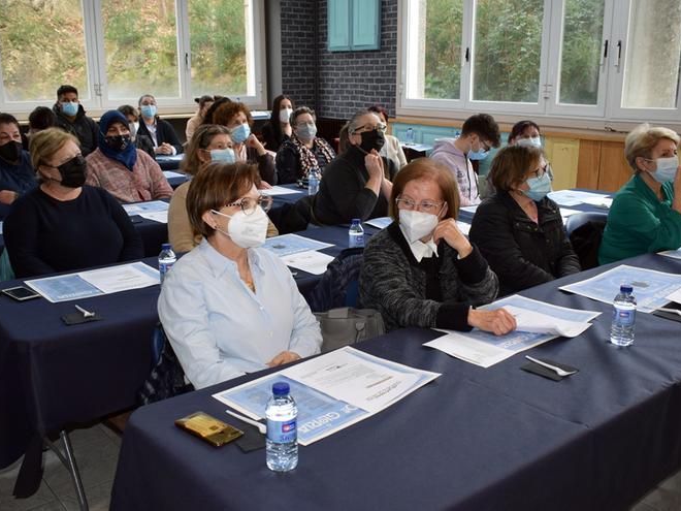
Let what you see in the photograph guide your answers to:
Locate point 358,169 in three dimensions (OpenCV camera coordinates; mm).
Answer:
(102, -486, 3779)

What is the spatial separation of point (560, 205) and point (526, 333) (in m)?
2.52

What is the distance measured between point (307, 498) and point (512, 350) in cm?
87

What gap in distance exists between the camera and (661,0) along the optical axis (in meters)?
5.94

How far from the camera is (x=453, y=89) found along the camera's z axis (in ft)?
26.1

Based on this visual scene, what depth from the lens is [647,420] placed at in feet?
5.03

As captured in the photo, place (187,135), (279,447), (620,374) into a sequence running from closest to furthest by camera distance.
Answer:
1. (279,447)
2. (620,374)
3. (187,135)

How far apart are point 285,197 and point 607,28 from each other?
3.79 meters

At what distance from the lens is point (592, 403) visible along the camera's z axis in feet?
4.91

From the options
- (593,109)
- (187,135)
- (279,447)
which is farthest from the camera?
(187,135)

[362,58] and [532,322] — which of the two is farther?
[362,58]

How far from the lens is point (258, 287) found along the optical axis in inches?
79.6

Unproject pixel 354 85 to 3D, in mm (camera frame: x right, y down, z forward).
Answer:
(190, -2341, 9160)

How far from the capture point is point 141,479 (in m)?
1.33

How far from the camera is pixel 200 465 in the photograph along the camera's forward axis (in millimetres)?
1219

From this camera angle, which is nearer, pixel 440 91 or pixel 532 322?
pixel 532 322

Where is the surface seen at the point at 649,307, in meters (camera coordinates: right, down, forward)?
(1.00, 0.17, 2.17)

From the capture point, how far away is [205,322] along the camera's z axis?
73.7 inches

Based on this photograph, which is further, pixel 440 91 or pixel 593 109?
pixel 440 91

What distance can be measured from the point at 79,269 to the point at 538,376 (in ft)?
6.11

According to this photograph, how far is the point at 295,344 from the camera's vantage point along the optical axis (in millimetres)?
2076

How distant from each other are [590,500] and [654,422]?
0.27m

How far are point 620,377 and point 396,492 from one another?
78cm
